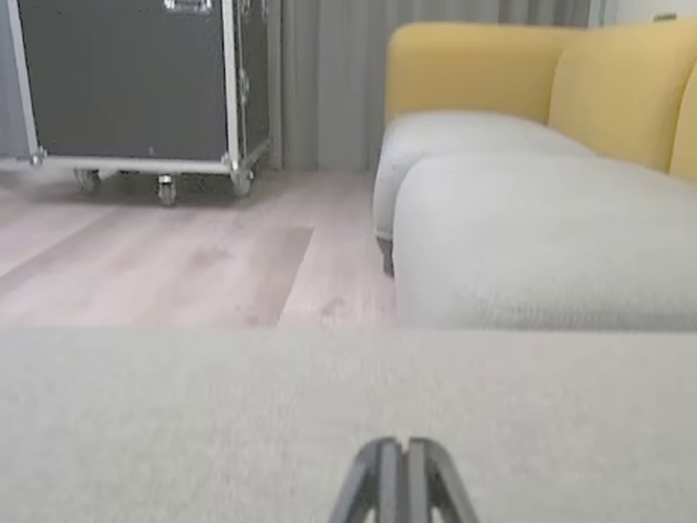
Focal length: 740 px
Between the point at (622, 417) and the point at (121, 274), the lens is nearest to the point at (622, 417).
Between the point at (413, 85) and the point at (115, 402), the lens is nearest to the point at (115, 402).
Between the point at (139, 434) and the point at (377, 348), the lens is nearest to the point at (139, 434).
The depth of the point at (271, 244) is 229.1 centimeters.
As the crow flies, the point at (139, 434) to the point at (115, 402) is 4.2 centimeters.
